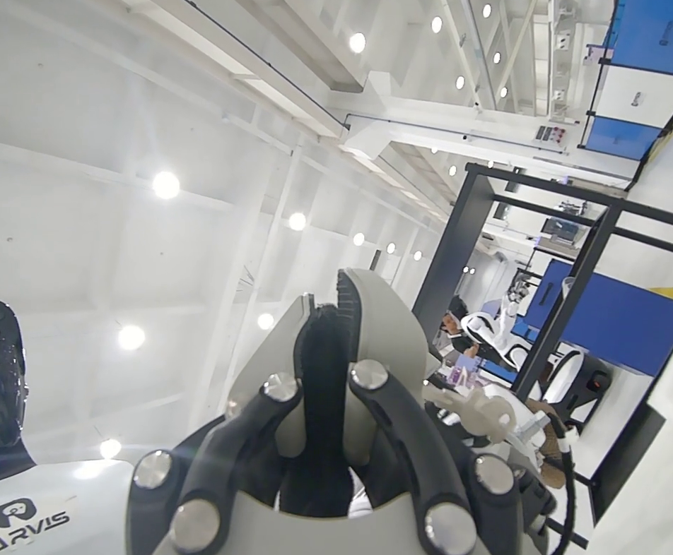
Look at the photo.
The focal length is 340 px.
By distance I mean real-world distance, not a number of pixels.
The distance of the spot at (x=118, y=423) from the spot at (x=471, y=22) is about 6233 millimeters.
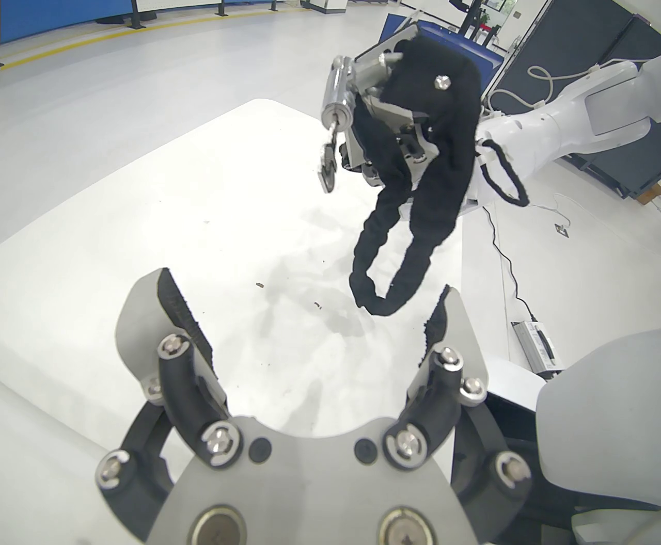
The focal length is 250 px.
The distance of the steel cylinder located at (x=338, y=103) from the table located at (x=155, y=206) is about 345 millimeters.
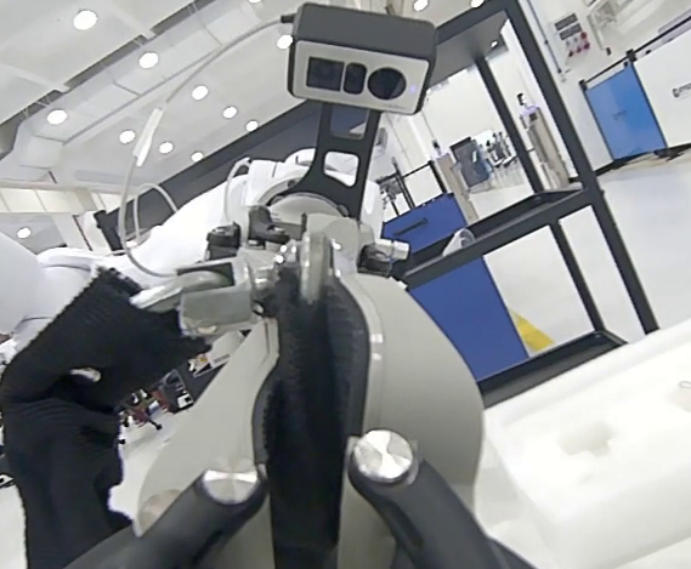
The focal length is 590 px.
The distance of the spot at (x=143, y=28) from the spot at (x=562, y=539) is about 5666 millimeters.
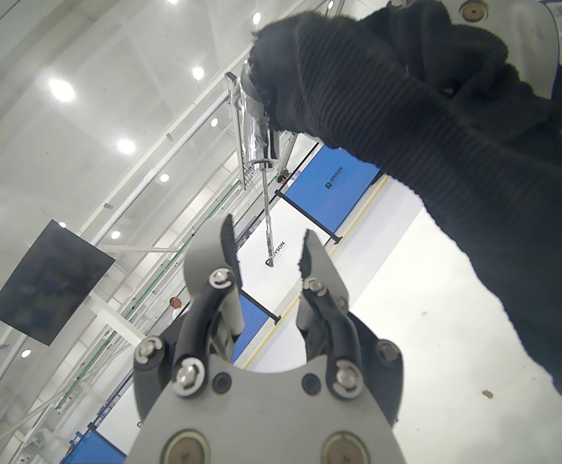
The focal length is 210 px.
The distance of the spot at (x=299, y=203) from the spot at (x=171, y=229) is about 3578 millimeters.
